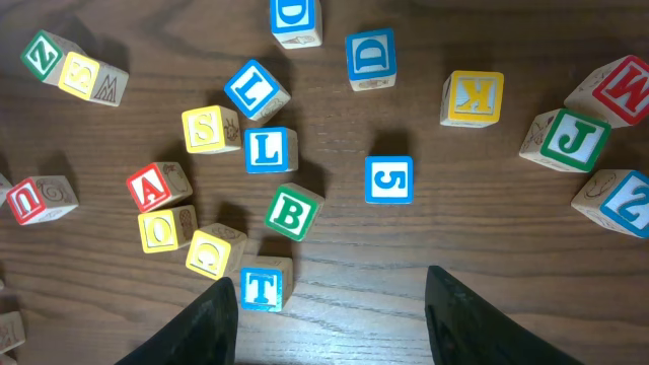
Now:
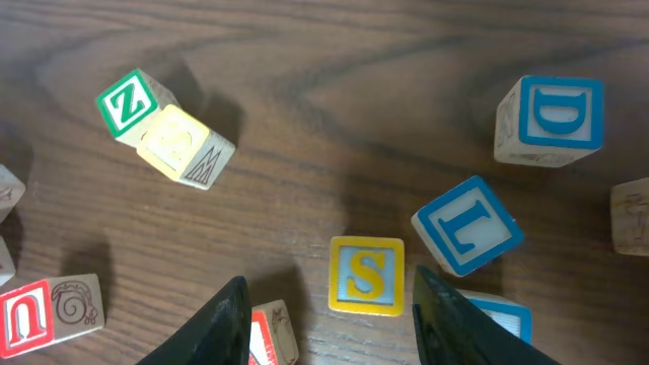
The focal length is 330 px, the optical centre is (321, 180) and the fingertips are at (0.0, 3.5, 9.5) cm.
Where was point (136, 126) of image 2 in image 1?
[53, 70]
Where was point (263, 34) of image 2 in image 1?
out of view
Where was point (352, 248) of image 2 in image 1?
[193, 116]
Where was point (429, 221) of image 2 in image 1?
[232, 90]
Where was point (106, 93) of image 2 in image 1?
[26, 51]
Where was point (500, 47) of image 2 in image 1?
out of view
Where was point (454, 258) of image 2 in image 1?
[247, 107]
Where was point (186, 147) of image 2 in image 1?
[88, 77]
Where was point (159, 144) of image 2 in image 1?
[71, 79]
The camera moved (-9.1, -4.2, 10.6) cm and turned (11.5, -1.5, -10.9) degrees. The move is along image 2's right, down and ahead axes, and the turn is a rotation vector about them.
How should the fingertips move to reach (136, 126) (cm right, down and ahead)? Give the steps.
Match in image 1: (53, 70)
Lens distortion: small
With the camera's turn undone = (53, 70) rotated by (-11.5, 1.5, 10.9) degrees = (99, 97)
Disparity in x = 99 − 136 = -37 px
Pixels from centre = 99 − 321 = -222 px
Depth = (focal length × move right − pixels from centre × move ahead) / disparity = (330 × (-9.1) − (-222) × 10.6) / (-37) = (-3003 − (-2353.2)) / (-37) = -649.8 / (-37) = 17.6 cm
Right of the camera = (x − centre x) × depth / focal length = (136 − 321) × 17.6 / 330 = -9.9 cm
Down from the camera = (y − centre y) × depth / focal length = (126 − 180) × 17.6 / 330 = -2.9 cm
From the fingertips = (right, down, depth) − fingertips = (-9.9, -2.9, 17.6) − (0.0, 3.5, 9.5) = (-9.9, -6.4, 8.1) cm
Would closing now pinch that exact spot? no
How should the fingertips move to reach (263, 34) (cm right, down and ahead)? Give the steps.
Match in image 1: out of view, so can't triangulate
Depth by eye ≈ 19.9 cm
Right of the camera = (x − centre x) × depth / focal length = (263 − 321) × 19.9 / 330 = -3.5 cm
Down from the camera = (y − centre y) × depth / focal length = (34 − 180) × 19.9 / 330 = -8.8 cm
From the fingertips = (right, down, depth) − fingertips = (-3.5, -8.8, 19.9) − (0.0, 3.5, 9.5) = (-3.5, -12.3, 10.4) cm
Would closing now pinch that exact spot? no
